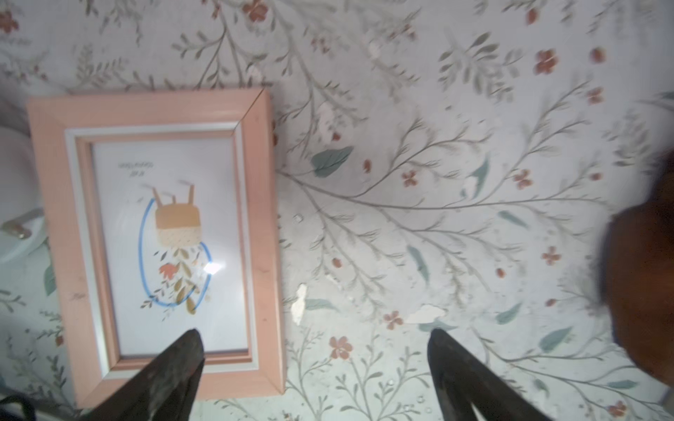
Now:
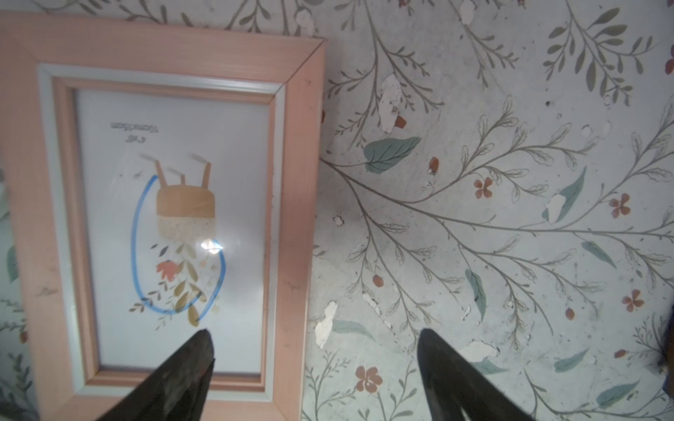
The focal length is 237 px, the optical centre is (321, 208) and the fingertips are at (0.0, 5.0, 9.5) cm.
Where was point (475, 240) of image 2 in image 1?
[410, 220]
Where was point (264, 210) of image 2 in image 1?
[237, 215]
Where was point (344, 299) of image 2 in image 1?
[311, 281]
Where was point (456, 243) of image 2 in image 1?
[395, 224]
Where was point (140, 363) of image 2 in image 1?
[150, 350]
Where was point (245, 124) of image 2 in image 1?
[216, 153]
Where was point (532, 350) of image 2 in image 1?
[474, 307]
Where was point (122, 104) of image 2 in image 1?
[125, 149]
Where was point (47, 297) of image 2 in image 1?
[78, 300]
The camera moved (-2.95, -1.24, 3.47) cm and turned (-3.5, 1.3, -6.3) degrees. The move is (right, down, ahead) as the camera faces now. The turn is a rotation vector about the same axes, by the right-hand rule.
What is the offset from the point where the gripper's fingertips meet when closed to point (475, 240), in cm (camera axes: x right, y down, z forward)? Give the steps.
Match in image 1: (410, 220)
Lens distortion: small
With the camera's turn undone = (410, 220) rotated by (3.5, -1.3, 6.3) degrees = (403, 215)
Parallax in x = 403 - 475 = -72 px
Pixels from centre = 403 - 321 = 82 px
Depth = (focal length * move right - pixels from centre * move ahead) / parallax = (237 * (-2.95) - 82 * 3.47) / (-72) = (-699.15 - 284.54) / (-72) = -983.69 / (-72) = 13.7 cm
Right of the camera ≈ 9.0 cm
Down from the camera ≈ 1.7 cm
Offset = (right, down, depth) - fingertips = (9.0, 1.7, 13.7) - (0.0, 5.0, 9.5) = (9.0, -3.3, 4.2) cm
Would closing now pinch that exact spot? no
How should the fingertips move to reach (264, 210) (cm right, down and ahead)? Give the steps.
Match in image 1: (237, 215)
Lens distortion: small
With the camera's turn undone = (237, 215) rotated by (3.5, -1.3, 6.3) degrees = (231, 191)
Parallax in x = 231 - 264 = -33 px
Pixels from centre = 231 - 321 = -90 px
Depth = (focal length * move right - pixels from centre * move ahead) / parallax = (237 * (-2.95) - (-90) * 3.47) / (-33) = (-699.15 - (-312.3)) / (-33) = -386.85 / (-33) = 11.7 cm
Right of the camera = (x - centre x) * depth / focal length = (264 - 321) * 11.7 / 237 = -2.8 cm
Down from the camera = (y - centre y) * depth / focal length = (210 - 208) * 11.7 / 237 = 0.1 cm
Offset = (right, down, depth) - fingertips = (-2.8, 0.1, 11.7) - (0.0, 5.0, 9.5) = (-2.8, -4.9, 2.2) cm
Would closing now pinch that exact spot? no
